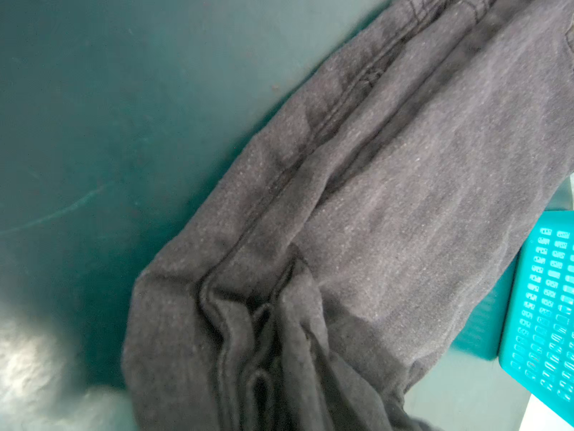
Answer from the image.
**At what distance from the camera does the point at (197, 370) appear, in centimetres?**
Around 7.5 cm

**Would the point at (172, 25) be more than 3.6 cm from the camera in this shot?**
Yep

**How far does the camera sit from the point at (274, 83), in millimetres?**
Around 97 mm

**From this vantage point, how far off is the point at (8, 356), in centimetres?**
Around 6.4 cm

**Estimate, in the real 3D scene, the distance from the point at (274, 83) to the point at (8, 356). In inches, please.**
Around 4.8 in

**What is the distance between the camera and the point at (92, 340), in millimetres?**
Around 76 mm

